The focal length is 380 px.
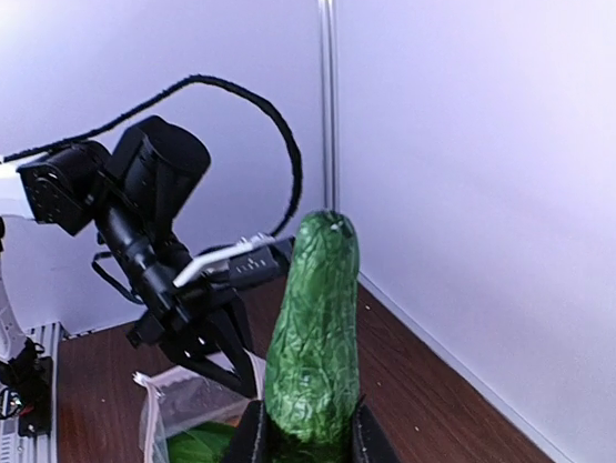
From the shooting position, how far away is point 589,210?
0.369 meters

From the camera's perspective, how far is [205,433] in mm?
385

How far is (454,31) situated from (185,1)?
1.588 ft

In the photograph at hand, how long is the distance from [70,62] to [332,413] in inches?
28.76

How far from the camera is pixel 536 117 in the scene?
1.335 feet

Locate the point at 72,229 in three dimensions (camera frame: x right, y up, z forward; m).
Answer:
(-0.200, 0.001, 0.277)

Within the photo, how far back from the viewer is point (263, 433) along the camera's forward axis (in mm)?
70

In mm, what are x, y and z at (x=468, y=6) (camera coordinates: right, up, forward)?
(232, 322, 439)

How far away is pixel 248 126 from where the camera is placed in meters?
0.776

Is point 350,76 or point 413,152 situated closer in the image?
point 413,152

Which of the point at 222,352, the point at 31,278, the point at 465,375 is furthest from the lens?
the point at 31,278

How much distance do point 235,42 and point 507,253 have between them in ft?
2.049

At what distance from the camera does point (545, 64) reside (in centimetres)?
37.0

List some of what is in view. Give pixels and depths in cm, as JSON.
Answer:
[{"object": "long green cucumber", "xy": [314, 335], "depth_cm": 7.6}]

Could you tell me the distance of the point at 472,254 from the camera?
0.575 m

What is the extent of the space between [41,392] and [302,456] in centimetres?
73.5

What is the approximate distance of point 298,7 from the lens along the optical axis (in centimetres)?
70.0

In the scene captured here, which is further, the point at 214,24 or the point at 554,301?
the point at 214,24
